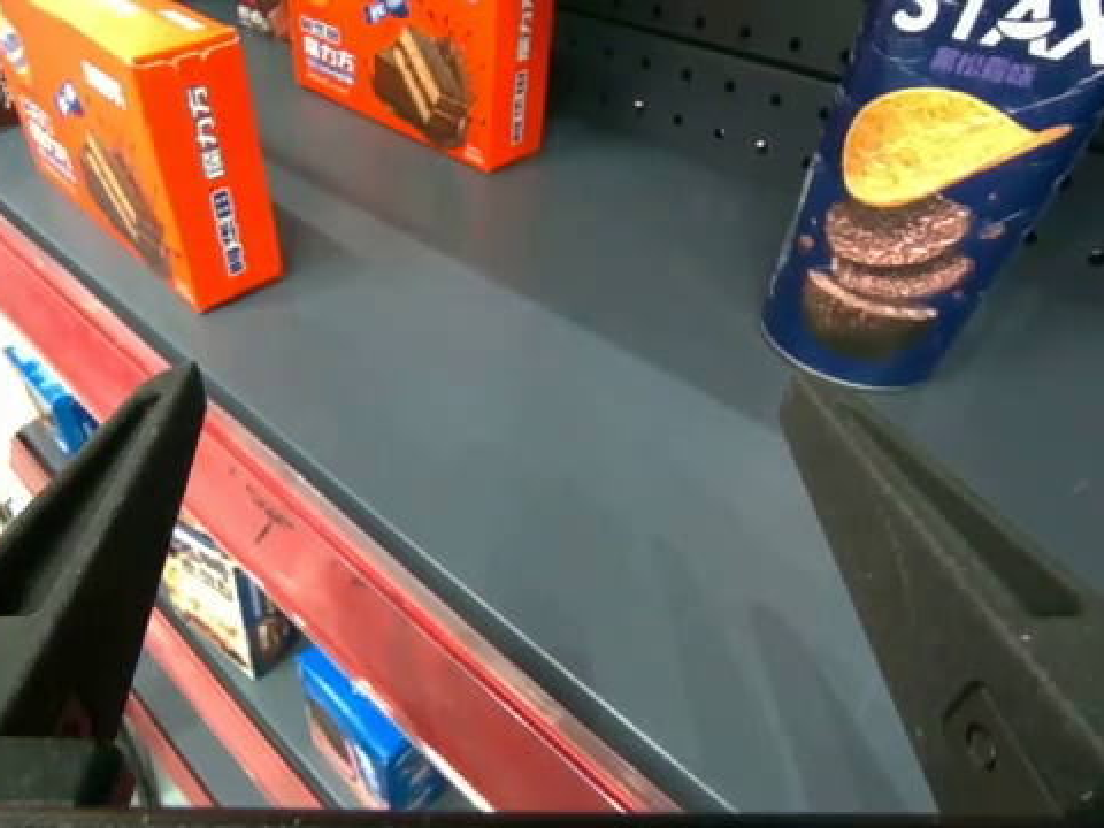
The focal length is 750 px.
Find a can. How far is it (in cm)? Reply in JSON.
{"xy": [983, 83], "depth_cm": 20.5}
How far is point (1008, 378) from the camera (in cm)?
29.4
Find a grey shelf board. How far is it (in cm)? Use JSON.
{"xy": [502, 369], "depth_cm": 30.3}
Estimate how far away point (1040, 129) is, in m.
0.208
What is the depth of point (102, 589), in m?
0.085
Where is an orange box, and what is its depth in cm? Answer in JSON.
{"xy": [431, 65], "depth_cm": 40.0}
